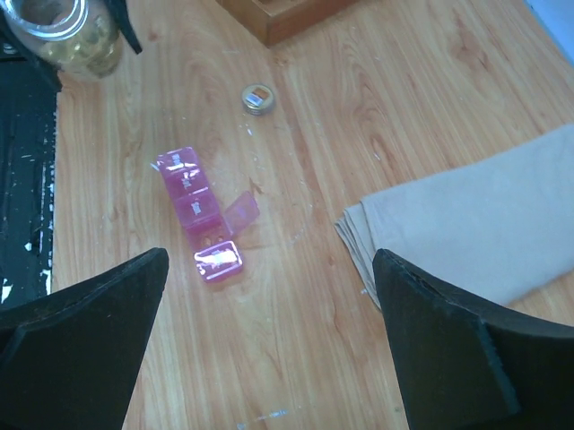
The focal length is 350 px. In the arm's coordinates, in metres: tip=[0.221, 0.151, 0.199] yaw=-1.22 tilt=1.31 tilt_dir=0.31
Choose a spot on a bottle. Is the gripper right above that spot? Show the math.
Bottle: pixel (73, 33)
Going straight down, the gripper lands at: (250, 321)
Error right in the picture ≈ -0.103 m
Error up in the picture ≈ 0.111 m
Picture right, in the arm's axes = (cos(yaw), sin(yaw)) = (cos(-1.22), sin(-1.22)) = (0.344, -0.939)
Picture up, in the arm's axes = (-sin(yaw), cos(yaw)) = (0.939, 0.344)
Move = error right * picture right + error up * picture up = -0.103 * (0.344, -0.939) + 0.111 * (0.939, 0.344) = (0.069, 0.135) m
Target = tip + move = (0.221, 0.151) + (0.069, 0.135) = (0.290, 0.286) m
Distance to move = sqrt(0.069^2 + 0.135^2) = 0.152 m
Lined up (within 0.02 m)? 0.152 >= 0.02, so no
